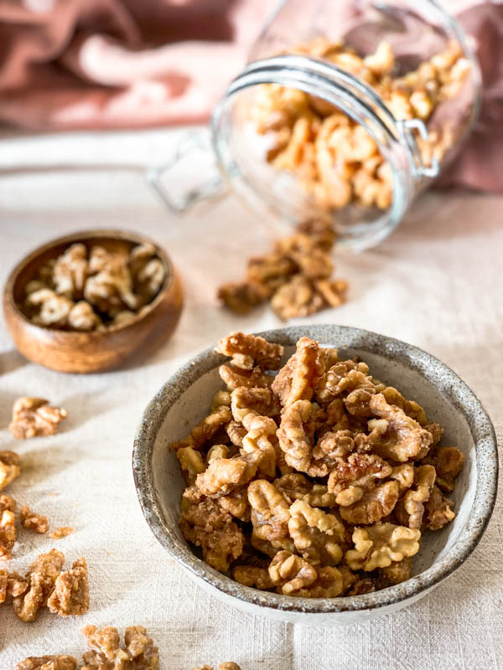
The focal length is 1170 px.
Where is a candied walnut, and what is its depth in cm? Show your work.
Location: (381, 546)
Edge pixels: (345, 556), (420, 535)
Apparent span = √((420 − 345)² + (556 − 535)²) = 78 px
Physical span ≈ 2.8 cm
Distance = focal length × physical span / apparent span = 1170 × 2.8 / 78 = 42.0 cm
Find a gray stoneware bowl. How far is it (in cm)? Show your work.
Location: (394, 373)
Edge pixels: (135, 476), (497, 468)
Apparent span = √((497 − 135)² + (476 − 468)²) = 362 px
Physical span ≈ 13.6 cm
Distance = focal length × physical span / apparent span = 1170 × 13.6 / 362 = 44.0 cm
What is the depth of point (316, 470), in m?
0.430
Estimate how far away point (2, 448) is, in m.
0.514
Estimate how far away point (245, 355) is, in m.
0.466
